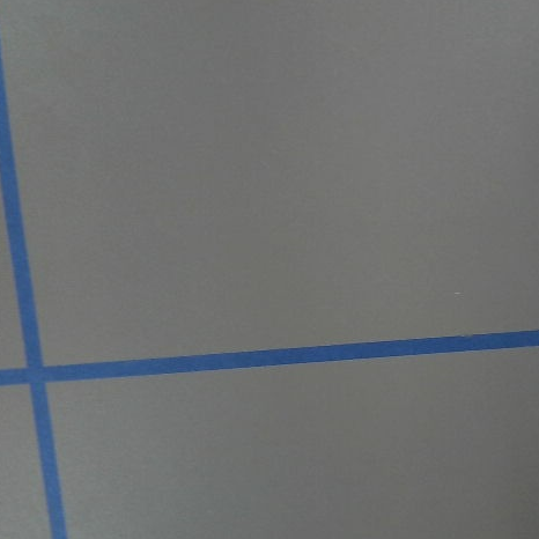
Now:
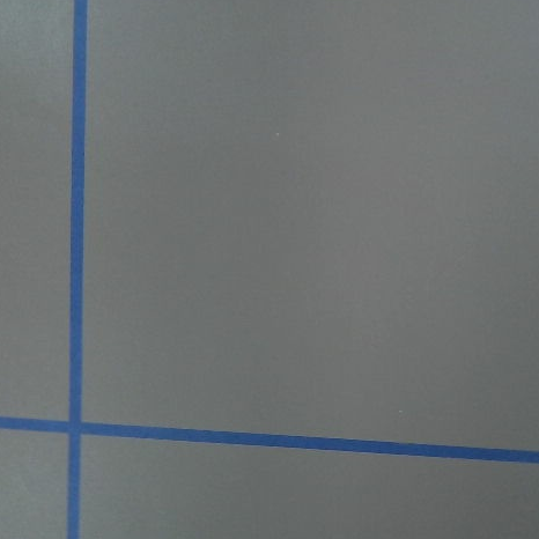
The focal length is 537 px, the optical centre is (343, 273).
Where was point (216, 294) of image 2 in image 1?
[198, 170]
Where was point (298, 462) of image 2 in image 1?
[335, 379]
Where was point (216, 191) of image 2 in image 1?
[180, 31]
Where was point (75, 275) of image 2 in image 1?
[9, 170]
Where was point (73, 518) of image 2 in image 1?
[51, 495]
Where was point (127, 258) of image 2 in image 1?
[74, 137]
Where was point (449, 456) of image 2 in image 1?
[527, 344]
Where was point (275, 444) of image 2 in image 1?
[302, 360]
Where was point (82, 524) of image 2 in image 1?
[64, 501]
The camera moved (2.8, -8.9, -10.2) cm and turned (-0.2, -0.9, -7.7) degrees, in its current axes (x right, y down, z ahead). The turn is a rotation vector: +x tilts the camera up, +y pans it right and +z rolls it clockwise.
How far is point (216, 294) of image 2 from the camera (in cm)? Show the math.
In image 1: (198, 170)
Lens distortion: small
With the camera's turn undone = (198, 170) rotated by (0.2, 0.9, 7.7) degrees = (222, 151)
Disparity in y = 151 - 294 = -143 px
Pixels from centre = 151 - 273 = -122 px
Depth = (focal length * move down - pixels from centre * move ahead) / disparity = (537 * (-8.9) - (-122) * (-10.2)) / (-143) = (-4779.3 - 1244.4) / (-143) = -6023.7 / (-143) = 42.1 cm
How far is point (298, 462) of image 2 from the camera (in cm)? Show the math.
In image 1: (335, 379)
Lens distortion: small
With the camera's turn undone = (335, 379) rotated by (0.2, 0.9, 7.7) degrees = (329, 376)
Disparity in y = 376 - 462 = -86 px
Pixels from centre = 376 - 273 = 103 px
Depth = (focal length * move down - pixels from centre * move ahead) / disparity = (537 * (-8.9) - 103 * (-10.2)) / (-86) = (-4779.3 - (-1050.6)) / (-86) = -3728.7 / (-86) = 43.4 cm
